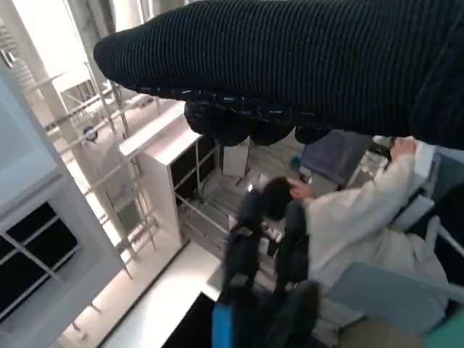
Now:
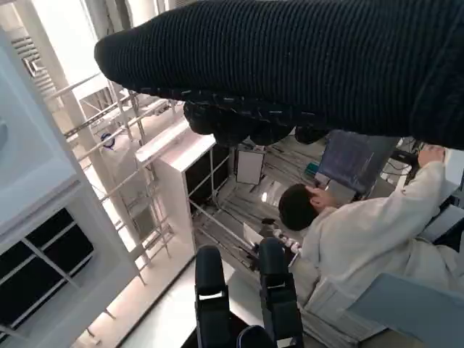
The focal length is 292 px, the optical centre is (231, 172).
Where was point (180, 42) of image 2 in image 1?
on the gripper
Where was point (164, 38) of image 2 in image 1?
on the gripper
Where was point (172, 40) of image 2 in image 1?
on the gripper
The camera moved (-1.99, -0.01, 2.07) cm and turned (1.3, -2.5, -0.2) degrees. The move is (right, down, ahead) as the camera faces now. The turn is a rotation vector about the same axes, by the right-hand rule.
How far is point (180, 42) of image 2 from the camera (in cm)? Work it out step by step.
Same point in image 1: it moves with the camera, so can't triangulate
Estimated depth: about 7.4 cm
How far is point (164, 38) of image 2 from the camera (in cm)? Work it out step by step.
Same point in image 1: it moves with the camera, so can't triangulate
Estimated depth: about 7.6 cm
